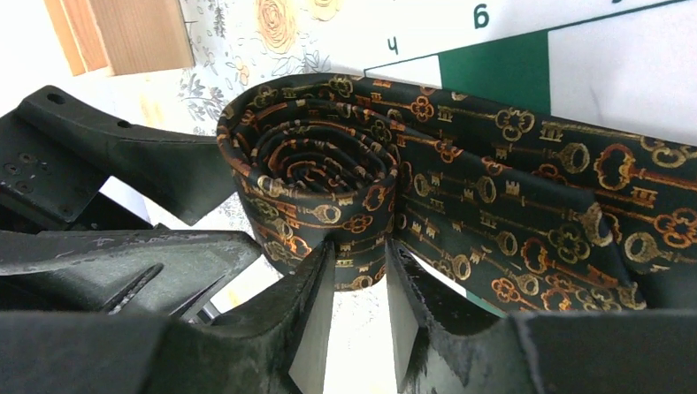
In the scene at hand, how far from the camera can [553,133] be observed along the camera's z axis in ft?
0.34

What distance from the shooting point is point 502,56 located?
4.52 inches

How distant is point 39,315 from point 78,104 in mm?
207

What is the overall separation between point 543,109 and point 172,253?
0.433 feet

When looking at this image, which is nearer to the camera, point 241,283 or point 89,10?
point 89,10

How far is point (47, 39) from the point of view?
0.49 m

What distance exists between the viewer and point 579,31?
3.84 inches

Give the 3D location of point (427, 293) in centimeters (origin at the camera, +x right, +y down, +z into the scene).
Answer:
(1.9, 2.3, 8.9)

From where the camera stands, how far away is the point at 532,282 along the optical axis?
0.12 metres

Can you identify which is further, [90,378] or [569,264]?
[569,264]

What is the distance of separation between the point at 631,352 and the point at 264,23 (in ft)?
0.69

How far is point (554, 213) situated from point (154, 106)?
38.3 cm

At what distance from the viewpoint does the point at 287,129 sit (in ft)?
0.52

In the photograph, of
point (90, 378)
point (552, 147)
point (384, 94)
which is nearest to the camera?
point (90, 378)

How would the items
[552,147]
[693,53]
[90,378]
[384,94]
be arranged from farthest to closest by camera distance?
[384,94] > [552,147] > [693,53] > [90,378]

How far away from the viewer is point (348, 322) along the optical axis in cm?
24.0

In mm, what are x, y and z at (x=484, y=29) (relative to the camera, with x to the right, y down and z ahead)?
(42, -52, 116)

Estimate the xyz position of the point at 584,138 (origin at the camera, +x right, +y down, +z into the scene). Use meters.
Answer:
(0.063, -0.016, 0.099)

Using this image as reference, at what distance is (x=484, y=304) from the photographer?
0.15m

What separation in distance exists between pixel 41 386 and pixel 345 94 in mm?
143

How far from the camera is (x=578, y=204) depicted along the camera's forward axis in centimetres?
9.8

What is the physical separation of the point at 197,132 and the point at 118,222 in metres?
0.12
